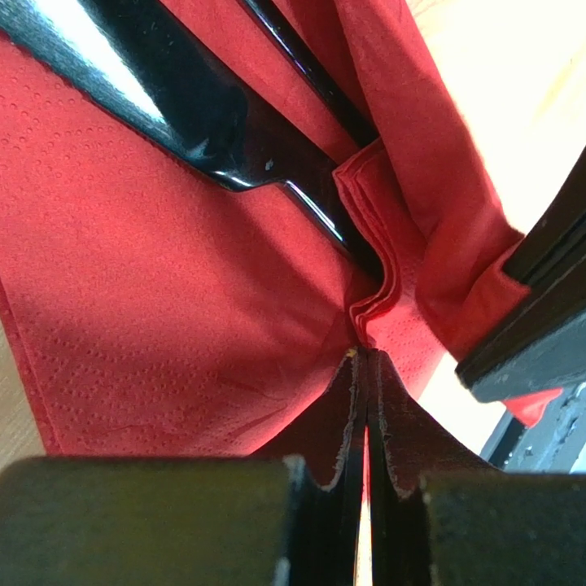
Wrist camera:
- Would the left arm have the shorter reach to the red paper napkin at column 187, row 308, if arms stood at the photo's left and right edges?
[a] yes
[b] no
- [a]
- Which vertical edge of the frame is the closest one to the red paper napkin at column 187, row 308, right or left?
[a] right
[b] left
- [b]
